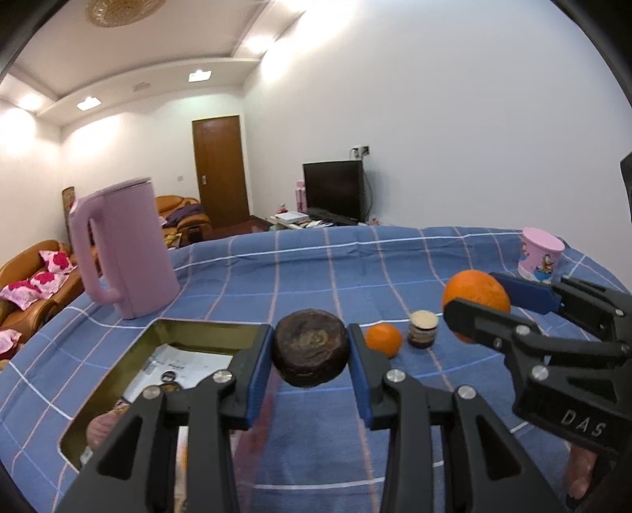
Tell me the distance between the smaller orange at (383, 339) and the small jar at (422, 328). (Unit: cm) 4.5 cm
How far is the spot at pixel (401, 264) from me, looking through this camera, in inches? 15.5 in
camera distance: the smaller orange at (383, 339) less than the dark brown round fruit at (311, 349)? no
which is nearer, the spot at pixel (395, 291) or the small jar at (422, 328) the small jar at (422, 328)
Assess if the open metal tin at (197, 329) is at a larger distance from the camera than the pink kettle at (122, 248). no
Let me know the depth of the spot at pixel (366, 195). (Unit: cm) 173.2 cm
